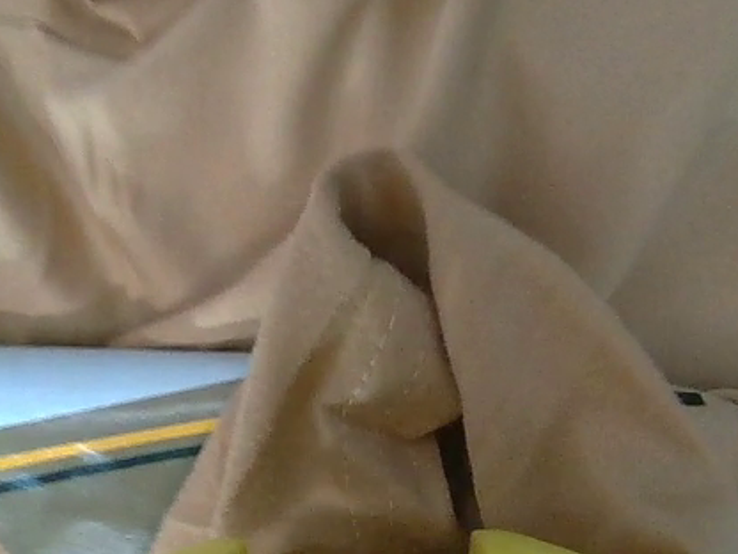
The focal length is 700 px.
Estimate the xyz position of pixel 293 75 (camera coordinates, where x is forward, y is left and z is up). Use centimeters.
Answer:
(13.6, 1.5, 3.9)

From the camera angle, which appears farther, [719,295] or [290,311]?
[719,295]

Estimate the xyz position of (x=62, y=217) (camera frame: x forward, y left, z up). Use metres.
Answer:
(0.147, 0.065, 0.013)

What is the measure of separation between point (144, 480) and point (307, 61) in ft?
0.292

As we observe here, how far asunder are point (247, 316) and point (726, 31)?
98mm

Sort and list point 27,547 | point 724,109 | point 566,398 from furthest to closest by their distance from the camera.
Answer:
point 27,547, point 724,109, point 566,398

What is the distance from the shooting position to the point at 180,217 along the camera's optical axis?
0.137 meters

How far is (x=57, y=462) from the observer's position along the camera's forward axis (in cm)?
13.7

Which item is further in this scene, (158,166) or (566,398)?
(158,166)

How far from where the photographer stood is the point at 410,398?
0.101 meters

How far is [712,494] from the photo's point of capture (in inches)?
3.56

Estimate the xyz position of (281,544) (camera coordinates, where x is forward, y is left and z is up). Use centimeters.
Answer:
(10.4, 1.3, -4.1)

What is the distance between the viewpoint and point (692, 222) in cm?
12.8

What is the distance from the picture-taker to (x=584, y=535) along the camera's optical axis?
0.303ft

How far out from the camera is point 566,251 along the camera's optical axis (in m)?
0.133

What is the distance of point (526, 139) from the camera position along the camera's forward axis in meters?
0.131

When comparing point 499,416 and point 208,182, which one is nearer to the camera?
point 499,416

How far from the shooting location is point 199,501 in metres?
0.113

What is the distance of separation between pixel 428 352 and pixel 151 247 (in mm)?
68

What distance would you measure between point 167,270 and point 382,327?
59 mm

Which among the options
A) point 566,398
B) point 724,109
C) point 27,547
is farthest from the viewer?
point 27,547

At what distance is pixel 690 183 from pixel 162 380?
10.5 cm

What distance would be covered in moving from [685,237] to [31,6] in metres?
0.140
